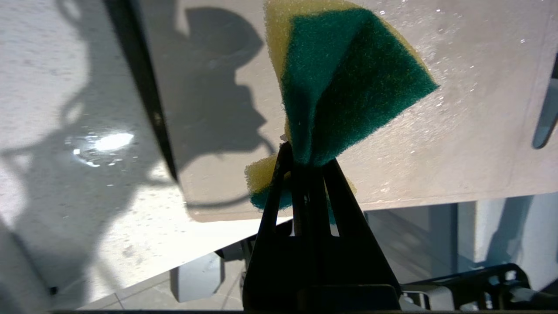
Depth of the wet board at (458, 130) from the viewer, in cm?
38
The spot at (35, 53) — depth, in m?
0.26
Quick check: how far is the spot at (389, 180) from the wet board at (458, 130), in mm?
113
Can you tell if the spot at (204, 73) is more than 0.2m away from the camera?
yes
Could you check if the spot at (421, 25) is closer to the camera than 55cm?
yes
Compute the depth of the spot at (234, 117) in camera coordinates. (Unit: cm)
33
